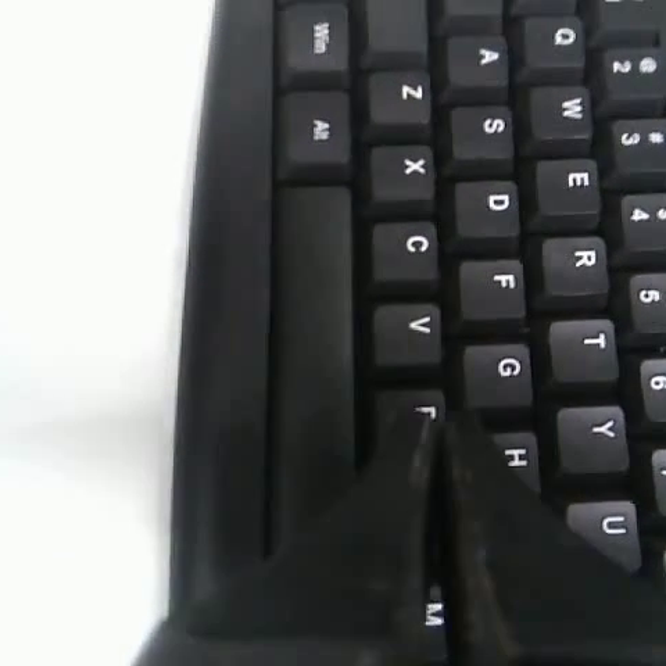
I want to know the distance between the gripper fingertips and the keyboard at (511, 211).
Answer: 68 millimeters.
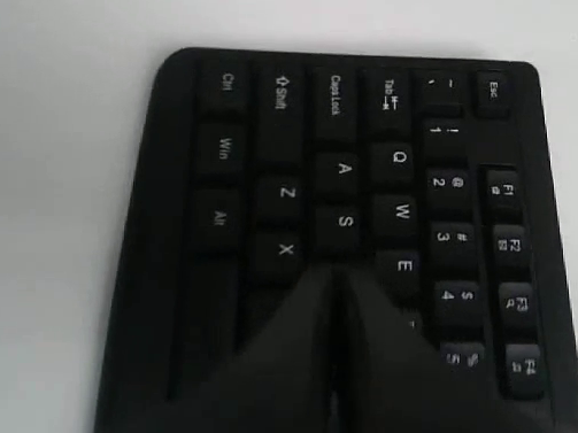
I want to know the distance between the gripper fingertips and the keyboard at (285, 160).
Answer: 79 millimeters.
